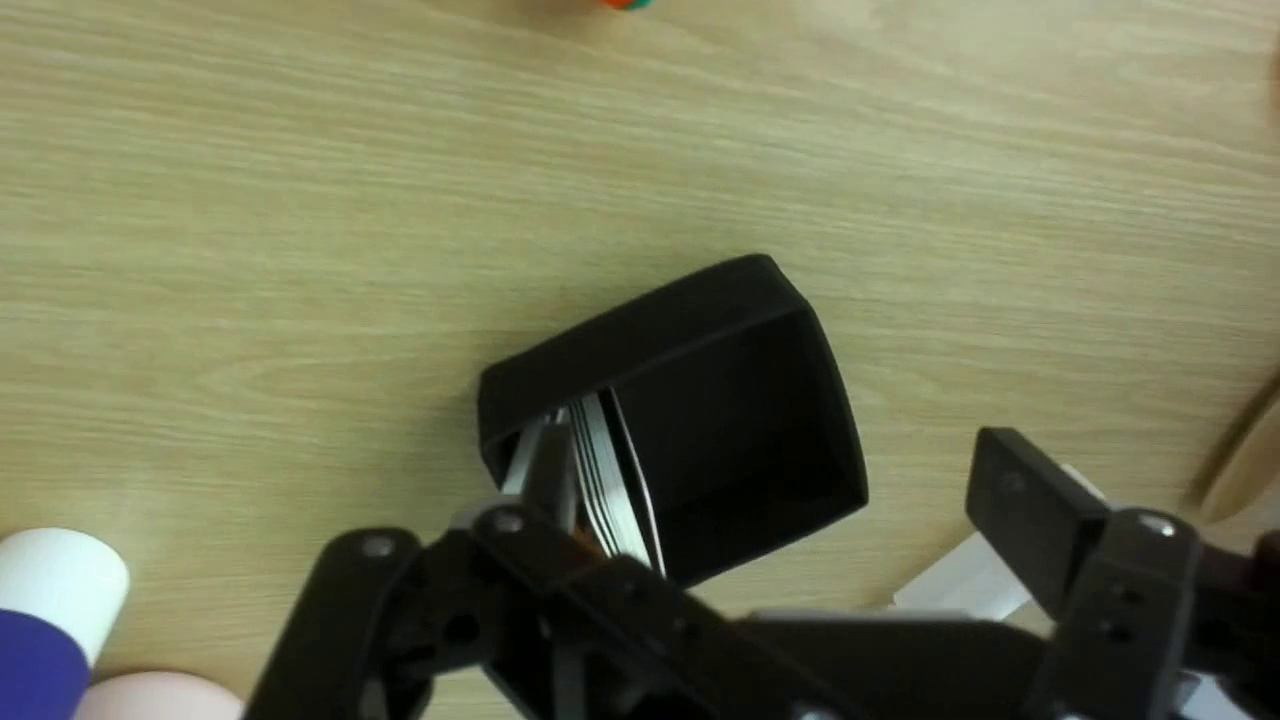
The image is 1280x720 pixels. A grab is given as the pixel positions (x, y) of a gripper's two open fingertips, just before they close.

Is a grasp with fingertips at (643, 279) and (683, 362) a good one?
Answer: Yes

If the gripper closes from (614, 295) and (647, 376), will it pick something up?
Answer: Yes

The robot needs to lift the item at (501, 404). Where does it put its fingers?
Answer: [[567, 509], [663, 456]]

